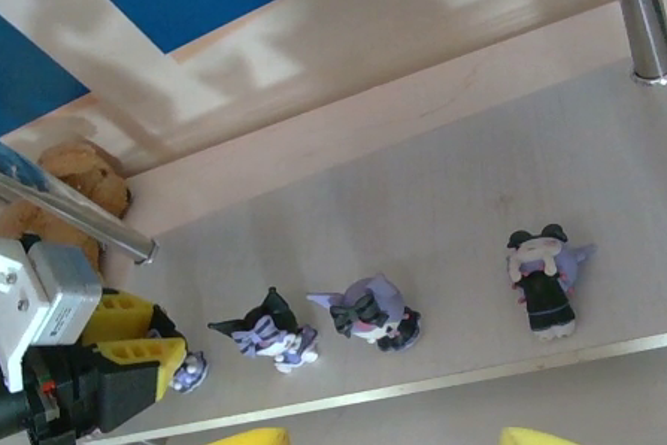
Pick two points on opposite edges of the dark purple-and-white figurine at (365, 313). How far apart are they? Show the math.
Physical span ≈ 4.0 cm
Opposite edges: (343, 334), (396, 286)
Apparent span = √((396 − 343)² + (334 − 286)²) = 72 px
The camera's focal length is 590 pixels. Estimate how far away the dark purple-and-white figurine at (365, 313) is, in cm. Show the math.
Distance from the camera = focal length × physical span / apparent span = 590 × 4.0 / 72 = 32.8 cm
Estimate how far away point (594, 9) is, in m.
0.523
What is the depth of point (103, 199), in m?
0.723
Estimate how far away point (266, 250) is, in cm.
47.2
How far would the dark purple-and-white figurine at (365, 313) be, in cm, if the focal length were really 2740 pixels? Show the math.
Distance from the camera = focal length × physical span / apparent span = 2740 × 4.0 / 72 = 152.2 cm
